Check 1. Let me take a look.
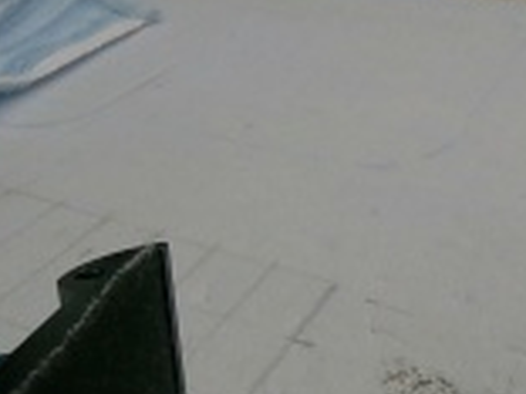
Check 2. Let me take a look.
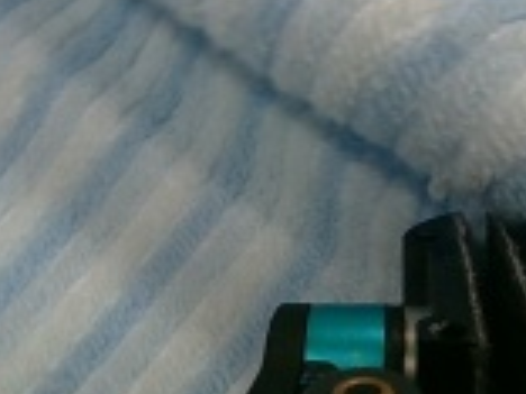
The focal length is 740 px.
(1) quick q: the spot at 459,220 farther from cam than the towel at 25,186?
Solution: no
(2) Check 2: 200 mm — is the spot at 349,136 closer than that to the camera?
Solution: yes
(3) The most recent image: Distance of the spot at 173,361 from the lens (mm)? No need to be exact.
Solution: 99 mm
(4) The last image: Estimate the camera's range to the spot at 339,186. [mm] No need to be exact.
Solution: 107 mm
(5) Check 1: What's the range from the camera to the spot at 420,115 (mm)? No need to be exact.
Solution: 281 mm
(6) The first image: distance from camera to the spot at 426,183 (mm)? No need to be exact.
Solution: 240 mm
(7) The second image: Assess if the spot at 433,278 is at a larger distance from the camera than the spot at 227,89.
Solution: no
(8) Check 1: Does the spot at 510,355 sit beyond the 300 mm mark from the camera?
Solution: no
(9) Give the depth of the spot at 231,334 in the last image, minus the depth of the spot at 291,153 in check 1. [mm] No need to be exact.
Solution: -165 mm
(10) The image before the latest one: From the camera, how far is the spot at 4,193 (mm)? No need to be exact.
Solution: 254 mm
